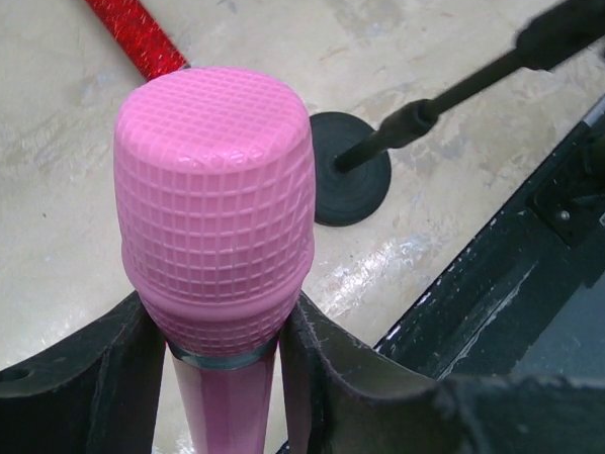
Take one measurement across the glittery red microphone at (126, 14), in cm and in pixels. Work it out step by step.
True size ≈ 3.5 cm
Opposite edges: (108, 29), (141, 4)
Size in pixels = sqrt((141 - 108)^2 + (29 - 4)^2) = 41 px
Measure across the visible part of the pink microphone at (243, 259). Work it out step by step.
True size ≈ 4.1 cm
Opposite edges: (124, 265), (311, 256)
Size in pixels = sqrt((311 - 124)^2 + (265 - 256)^2) = 187 px
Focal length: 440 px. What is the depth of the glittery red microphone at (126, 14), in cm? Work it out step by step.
Depth = focal length * true size / size in pixels = 440 * 3.5 / 41 = 37.6 cm
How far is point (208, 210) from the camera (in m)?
0.075
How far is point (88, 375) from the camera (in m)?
0.071
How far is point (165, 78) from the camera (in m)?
0.090
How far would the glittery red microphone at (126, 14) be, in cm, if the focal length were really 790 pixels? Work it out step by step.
Depth = focal length * true size / size in pixels = 790 * 3.5 / 41 = 67.4 cm
